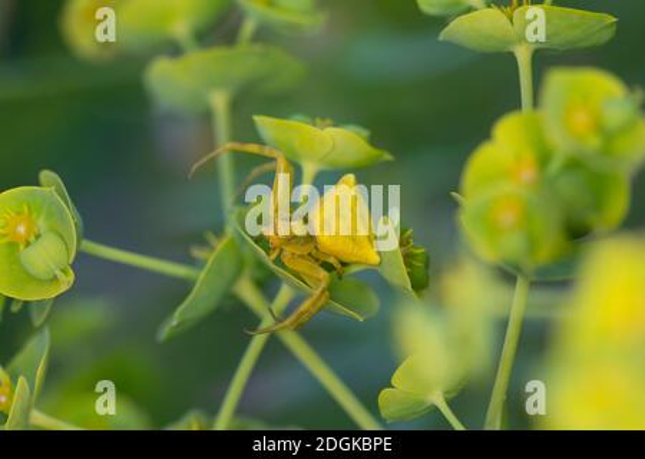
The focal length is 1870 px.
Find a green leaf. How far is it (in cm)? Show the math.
Location: (220, 75)
Opposite edges: (146, 85), (301, 65)
Size in pixels = √((301 − 146)² + (85 − 65)²) = 156 px
Physical size ≈ 1.4 cm
Depth = focal length × physical size / size in pixels = 1870 × 1.4 / 156 = 16.8 cm
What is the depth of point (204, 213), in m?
0.207
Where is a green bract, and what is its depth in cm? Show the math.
Location: (522, 25)
Opposite edges: (442, 32), (615, 26)
Size in pixels = √((615 − 442)² + (32 − 26)²) = 173 px
Physical size ≈ 1.2 cm
Depth = focal length × physical size / size in pixels = 1870 × 1.2 / 173 = 13.0 cm
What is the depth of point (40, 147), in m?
0.221
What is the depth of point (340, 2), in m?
0.210
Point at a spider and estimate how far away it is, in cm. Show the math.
Location: (308, 244)
Opposite edges: (257, 144), (328, 299)
Size in pixels = √((328 − 257)² + (299 − 144)²) = 170 px
Physical size ≈ 1.2 cm
Depth = focal length × physical size / size in pixels = 1870 × 1.2 / 170 = 13.2 cm
